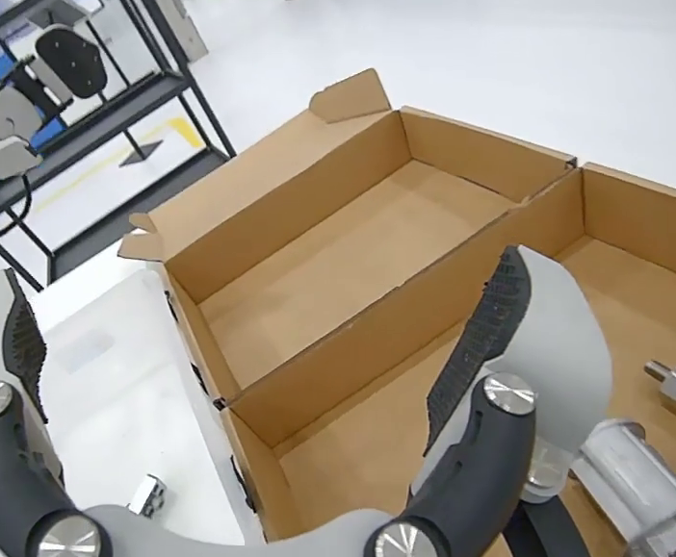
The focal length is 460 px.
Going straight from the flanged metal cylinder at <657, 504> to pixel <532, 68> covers 6.7 feet.
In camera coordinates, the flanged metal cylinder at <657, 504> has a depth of 0.7 feet.
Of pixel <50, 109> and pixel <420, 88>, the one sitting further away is pixel <420, 88>.
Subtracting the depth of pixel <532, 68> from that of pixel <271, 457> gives -5.3 feet.
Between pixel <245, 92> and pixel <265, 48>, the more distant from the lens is pixel <265, 48>.
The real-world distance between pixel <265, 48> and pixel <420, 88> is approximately 6.3 feet.
